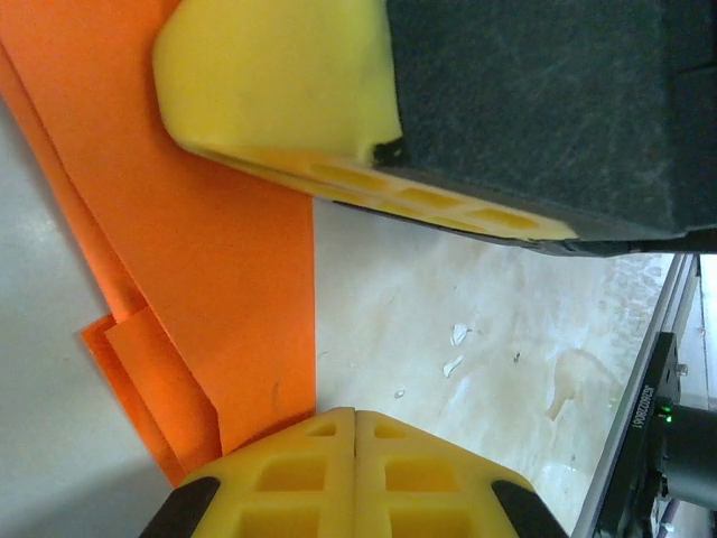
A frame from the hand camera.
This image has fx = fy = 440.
### Between the side rail near x=645, y=371 and the spot at x=553, y=389, what's closest to the camera?
the spot at x=553, y=389

### I need the actual distance from the spot at x=360, y=454 to the side rail near x=645, y=371, not the on-screen one.
0.335 metres

### How far does the spot at x=586, y=443 lie from the point of view of this shot?
0.227 metres

### Between the spot at x=586, y=443 and the spot at x=553, y=389, what's the distance?
0.061 metres

### Answer this for the image: the spot at x=360, y=454 closer to the camera than the spot at x=418, y=259?
yes

### What is the direct line distance between the spot at x=625, y=128 and the spot at x=418, y=259?
0.077 metres

